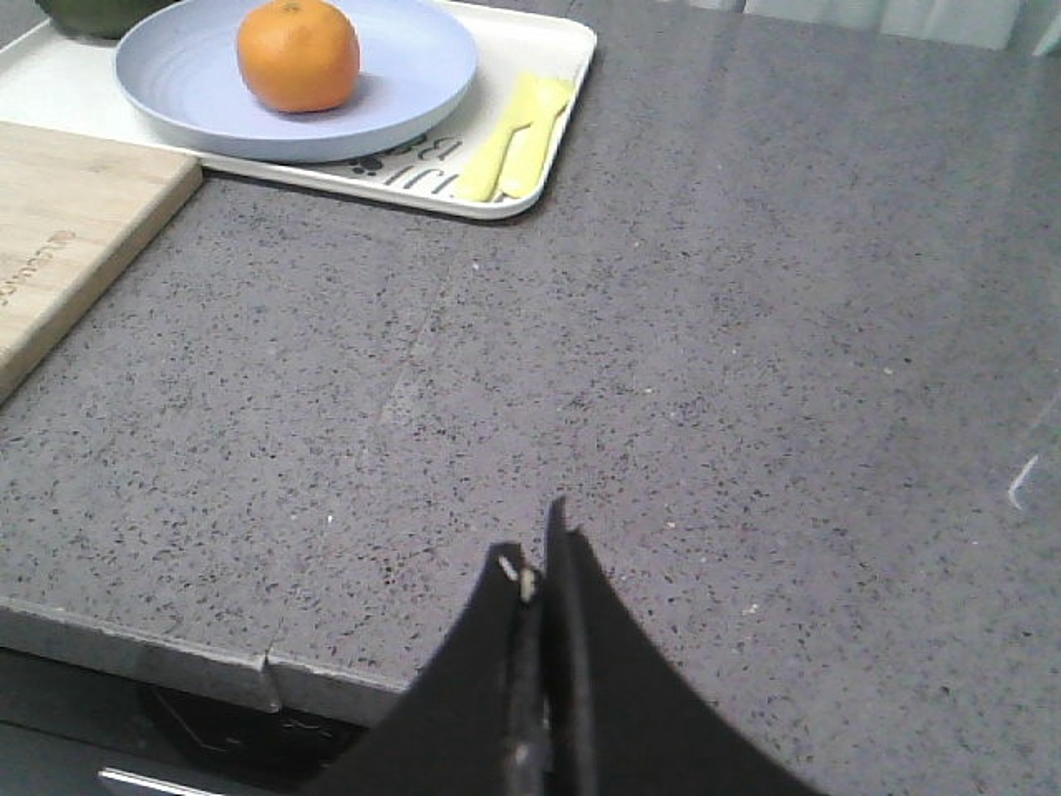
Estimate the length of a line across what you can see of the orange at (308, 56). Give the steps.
True span ~ 7.2 cm
Edges: (237, 56), (358, 56)
Span in the image = 358 - 237 = 121 px
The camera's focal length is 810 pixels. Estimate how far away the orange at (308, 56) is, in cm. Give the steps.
Depth = focal length * true span / span in the image = 810 * 7.2 / 121 = 48.2 cm
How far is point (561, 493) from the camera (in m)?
0.333
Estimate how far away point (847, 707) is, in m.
0.279
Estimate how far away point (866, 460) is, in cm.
35.5
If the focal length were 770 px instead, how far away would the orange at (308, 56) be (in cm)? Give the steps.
Depth = focal length * true span / span in the image = 770 * 7.2 / 121 = 45.8 cm
